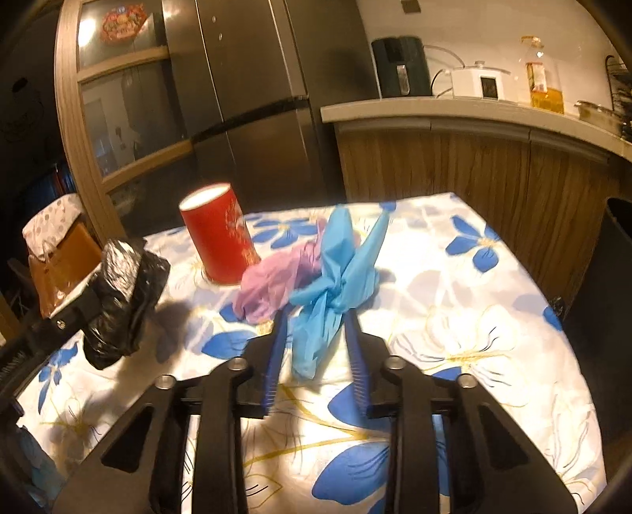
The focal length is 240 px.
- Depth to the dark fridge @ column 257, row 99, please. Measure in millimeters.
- about 656 millimeters
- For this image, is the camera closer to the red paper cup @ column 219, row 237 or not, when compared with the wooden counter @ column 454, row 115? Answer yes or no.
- yes
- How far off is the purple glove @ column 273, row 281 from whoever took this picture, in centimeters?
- about 17.2 centimeters
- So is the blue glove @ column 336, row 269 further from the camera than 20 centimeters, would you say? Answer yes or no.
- no
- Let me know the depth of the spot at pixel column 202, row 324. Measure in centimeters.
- about 18.2 centimeters
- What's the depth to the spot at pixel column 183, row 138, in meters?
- about 1.067 meters
